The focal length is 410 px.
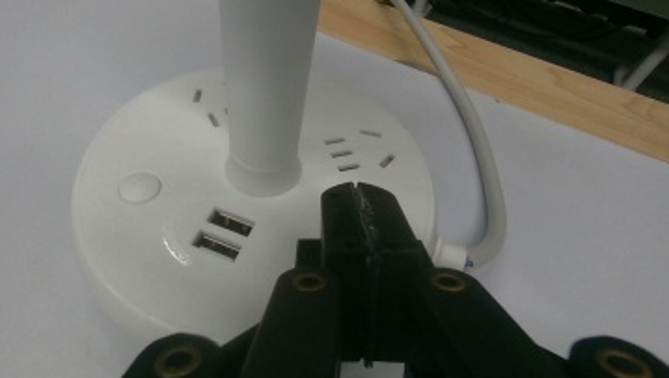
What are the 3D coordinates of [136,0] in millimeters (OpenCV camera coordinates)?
(-117, -111, 235)

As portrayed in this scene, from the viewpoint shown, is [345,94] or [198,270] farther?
[345,94]

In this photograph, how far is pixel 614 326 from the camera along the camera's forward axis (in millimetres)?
153

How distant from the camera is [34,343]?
0.378 ft

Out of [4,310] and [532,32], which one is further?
[532,32]

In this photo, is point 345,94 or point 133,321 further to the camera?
point 345,94

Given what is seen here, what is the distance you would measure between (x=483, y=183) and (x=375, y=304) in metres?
0.12

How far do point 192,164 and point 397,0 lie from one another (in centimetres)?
21.6

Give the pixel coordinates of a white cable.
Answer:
[470, 133]

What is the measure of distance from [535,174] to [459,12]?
1.84 metres

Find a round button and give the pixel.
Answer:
[140,189]

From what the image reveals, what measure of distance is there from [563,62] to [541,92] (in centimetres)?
166.4

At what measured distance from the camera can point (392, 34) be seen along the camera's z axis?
29.5 cm

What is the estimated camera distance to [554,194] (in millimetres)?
191

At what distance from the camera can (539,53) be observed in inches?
66.88

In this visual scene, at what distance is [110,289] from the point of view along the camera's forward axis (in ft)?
0.33

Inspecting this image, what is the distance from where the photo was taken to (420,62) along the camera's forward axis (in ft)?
0.90

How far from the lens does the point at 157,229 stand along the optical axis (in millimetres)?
113

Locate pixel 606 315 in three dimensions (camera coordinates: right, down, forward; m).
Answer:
(0.102, 0.048, 0.156)
